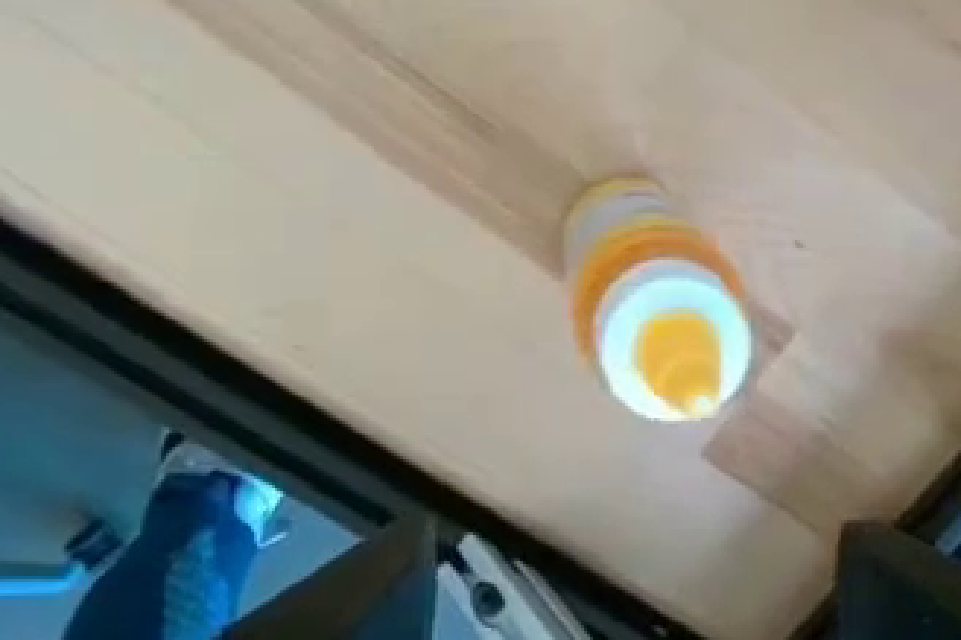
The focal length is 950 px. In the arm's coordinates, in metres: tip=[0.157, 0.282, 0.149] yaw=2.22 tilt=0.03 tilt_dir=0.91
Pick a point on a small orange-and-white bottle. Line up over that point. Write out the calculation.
Small orange-and-white bottle: at (655, 305)
Where the gripper would land: (611, 359)
Gap right in the picture ≈ 0.008 m
Gap up in the picture ≈ 0.009 m
Picture right, in the arm's axes = (cos(yaw), sin(yaw)) = (cos(2.22), sin(2.22)) = (-0.605, 0.797)
Picture up, in the arm's axes = (-sin(yaw), cos(yaw)) = (-0.797, -0.605)
Move = gap right * picture right + gap up * picture up = 0.008 * (-0.605, 0.797) + 0.009 * (-0.797, -0.605) = (-0.012, 0.001) m
Target = tip + move = (0.157, 0.282) + (-0.012, 0.001) = (0.145, 0.283) m
Length of the move = sqrt((-0.012)^2 + 0.001^2) = 0.012 m
Lined up to begin with (within 0.02 m)? 0.012 < 0.02, so yes
